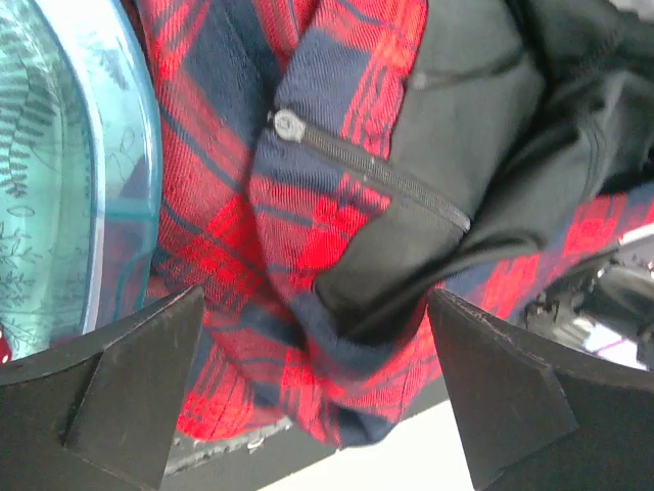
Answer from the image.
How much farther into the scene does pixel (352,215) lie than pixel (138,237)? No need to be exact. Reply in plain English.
It's 34 millimeters deeper.
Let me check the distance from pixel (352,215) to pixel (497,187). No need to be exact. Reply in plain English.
About 73 millimeters apart.
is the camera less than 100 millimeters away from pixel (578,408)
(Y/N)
Y
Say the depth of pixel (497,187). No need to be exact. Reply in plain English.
It's about 174 millimeters away.
